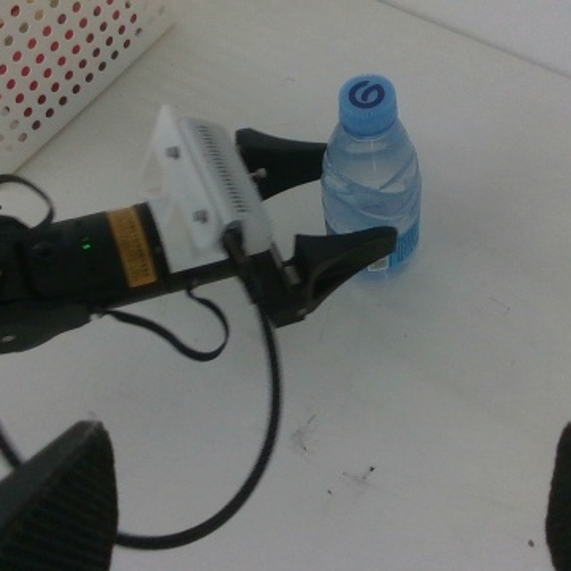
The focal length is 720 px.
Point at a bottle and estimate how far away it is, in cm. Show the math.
Location: (368, 165)
Opposite edges: (322, 177), (419, 177)
Apparent size = 419 − 322 = 97 px
Actual size ≈ 6.0 cm
Distance from the camera = focal length × actual size / apparent size = 720 × 6.0 / 97 = 44.5 cm
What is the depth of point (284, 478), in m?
0.463
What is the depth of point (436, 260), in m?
0.532
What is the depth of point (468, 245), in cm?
53.6
